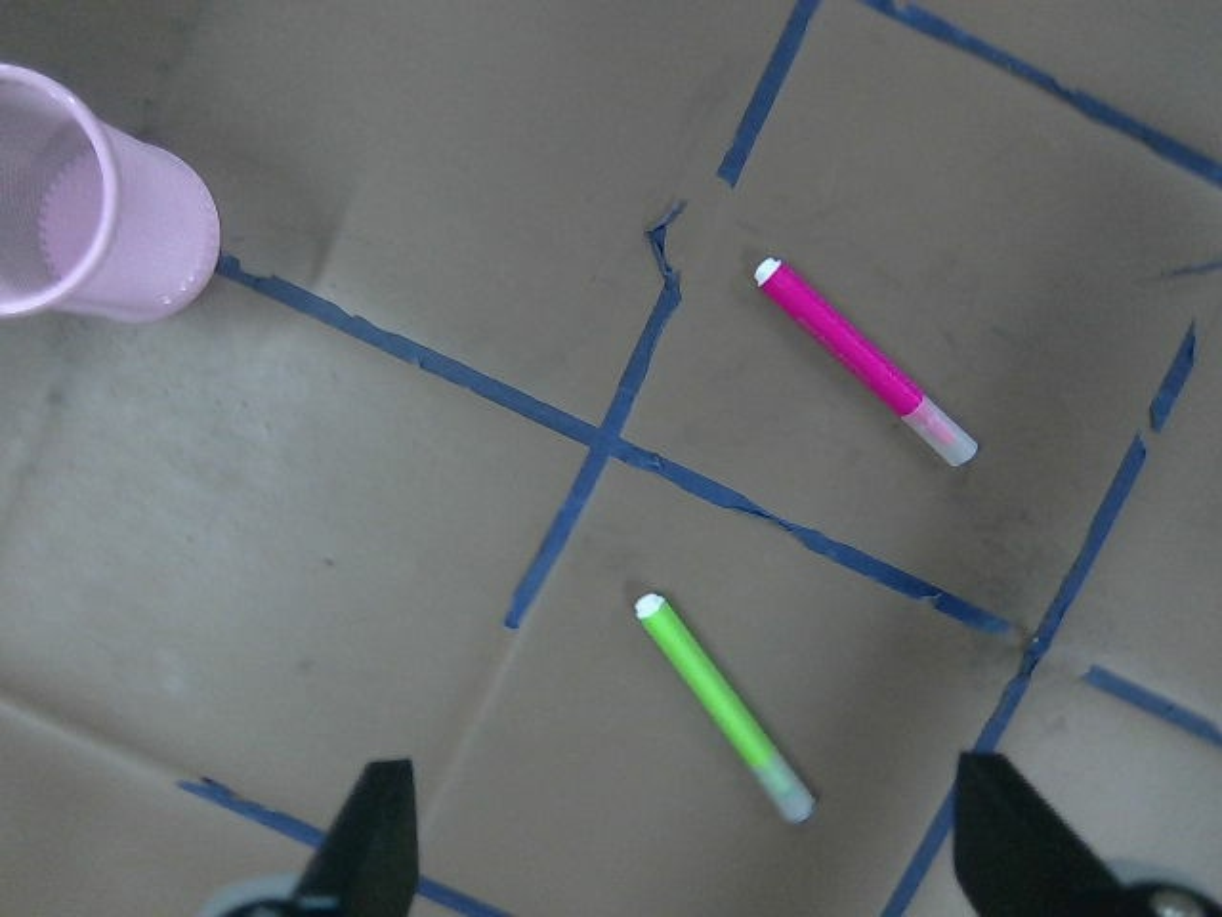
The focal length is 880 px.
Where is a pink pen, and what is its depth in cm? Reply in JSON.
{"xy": [778, 277], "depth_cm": 40.9}
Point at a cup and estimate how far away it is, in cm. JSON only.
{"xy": [107, 220], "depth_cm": 31.4}
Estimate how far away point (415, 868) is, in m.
0.147
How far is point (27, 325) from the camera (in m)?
0.413
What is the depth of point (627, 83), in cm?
40.9
